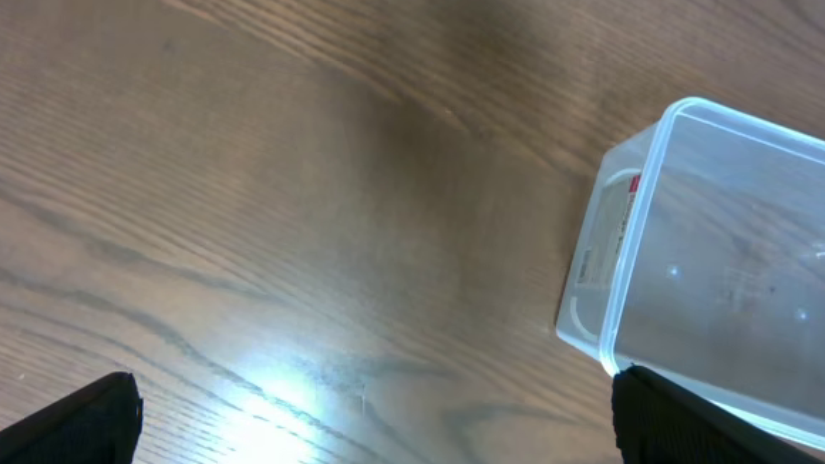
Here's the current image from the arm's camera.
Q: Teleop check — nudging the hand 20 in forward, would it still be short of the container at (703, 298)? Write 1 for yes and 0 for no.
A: 0
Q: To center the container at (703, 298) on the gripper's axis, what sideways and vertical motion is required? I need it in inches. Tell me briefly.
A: Move 10.3 in right and 5.9 in down.
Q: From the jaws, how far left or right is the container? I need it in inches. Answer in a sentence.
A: The left/right gap between the gripper fingers and the container measures 10.3 in right.
